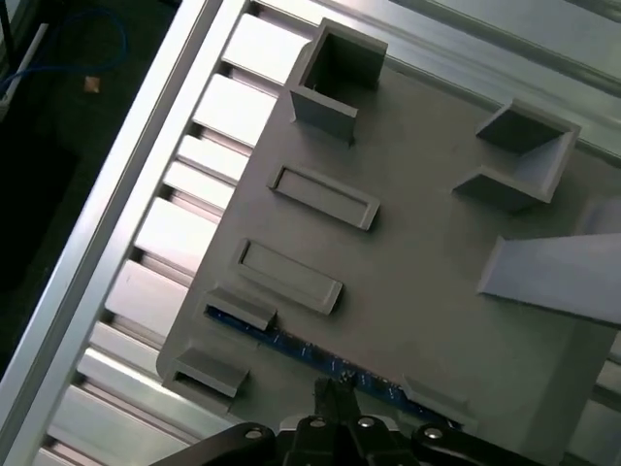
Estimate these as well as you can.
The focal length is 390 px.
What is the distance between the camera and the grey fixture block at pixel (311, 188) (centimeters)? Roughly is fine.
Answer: 20 cm.
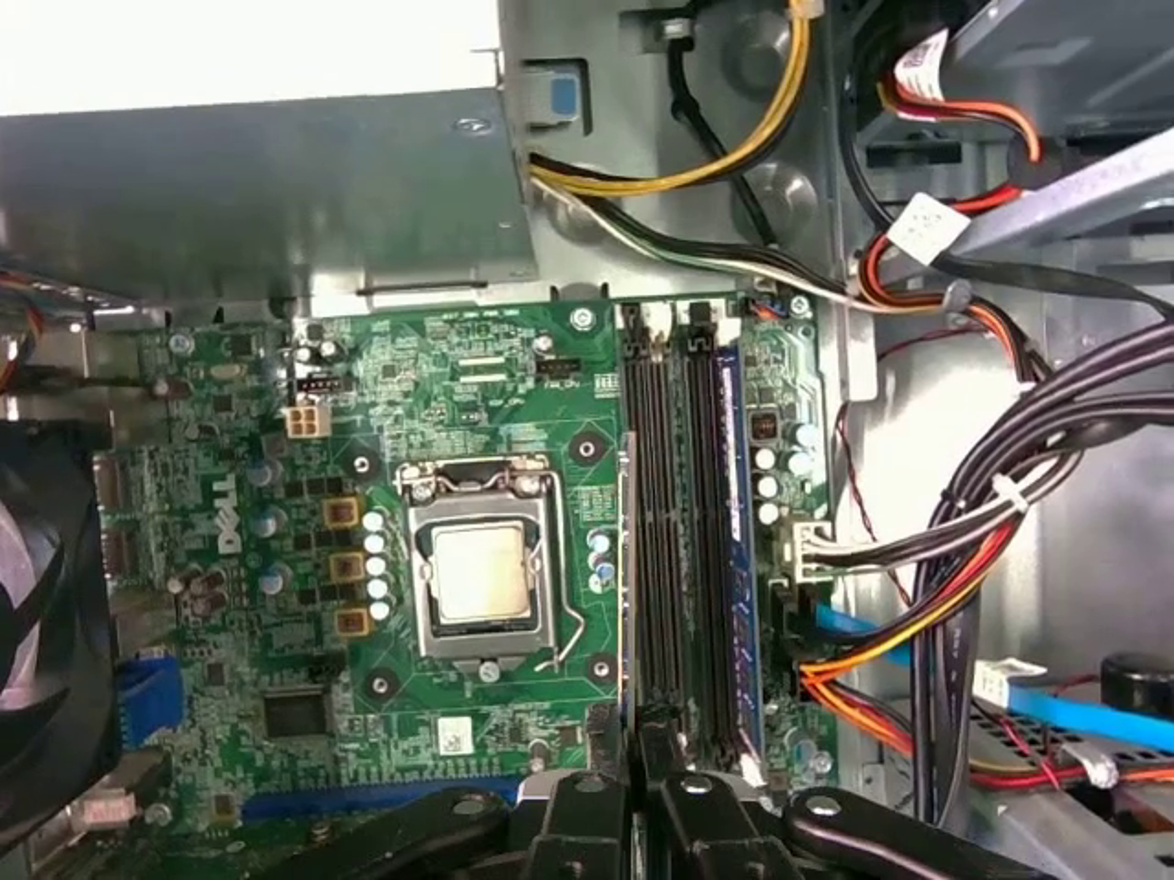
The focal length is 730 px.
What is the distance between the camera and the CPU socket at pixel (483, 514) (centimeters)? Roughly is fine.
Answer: 24 cm.
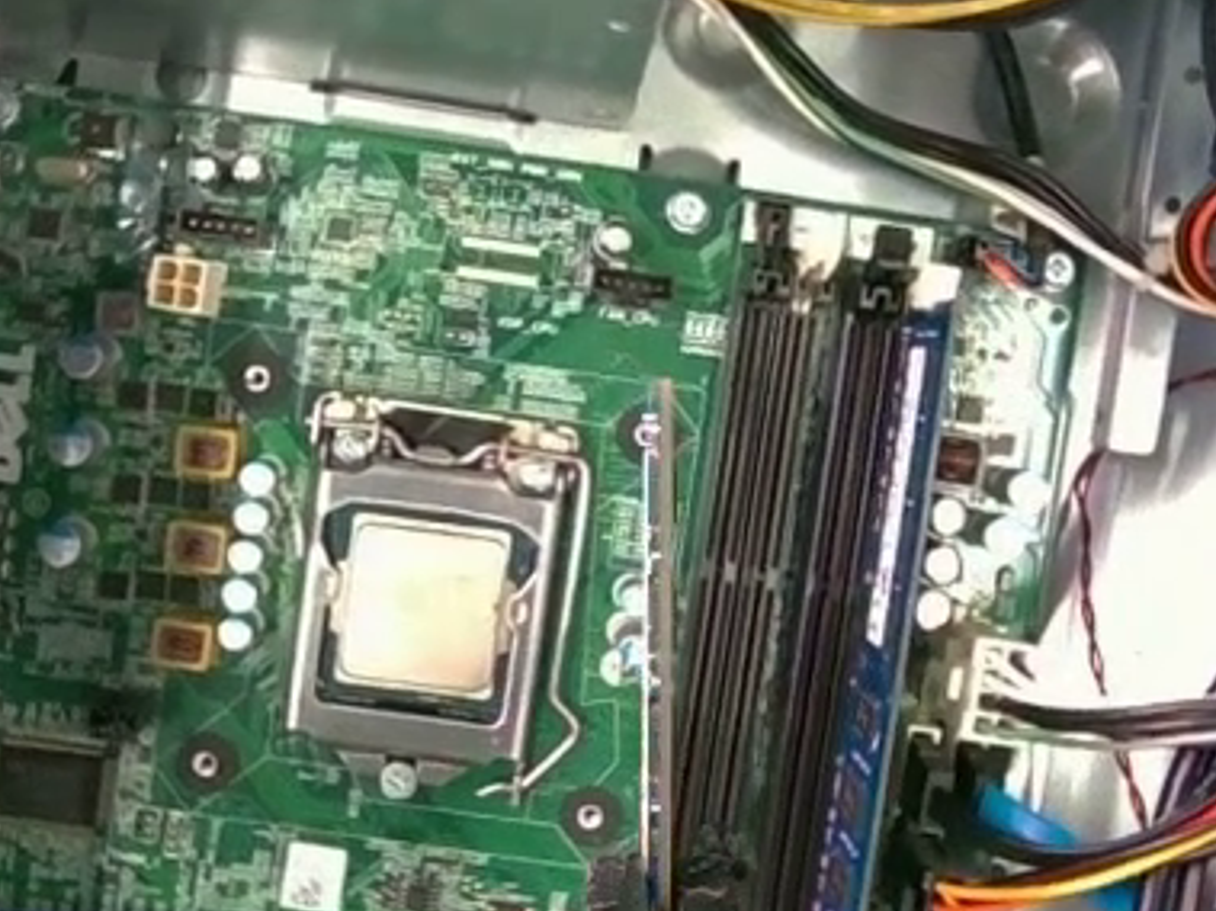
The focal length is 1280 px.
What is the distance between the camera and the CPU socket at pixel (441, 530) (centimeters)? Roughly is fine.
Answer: 24 cm.
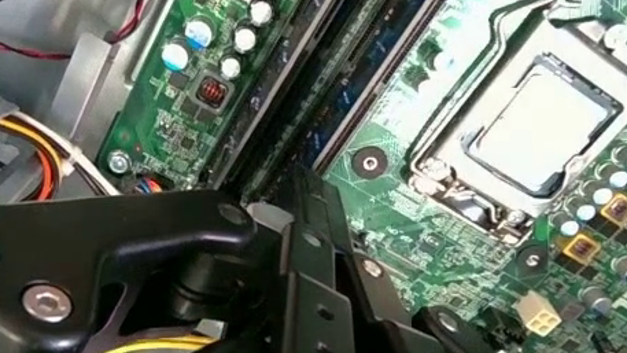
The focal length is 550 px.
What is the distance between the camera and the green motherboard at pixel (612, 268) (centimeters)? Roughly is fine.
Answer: 20 cm.
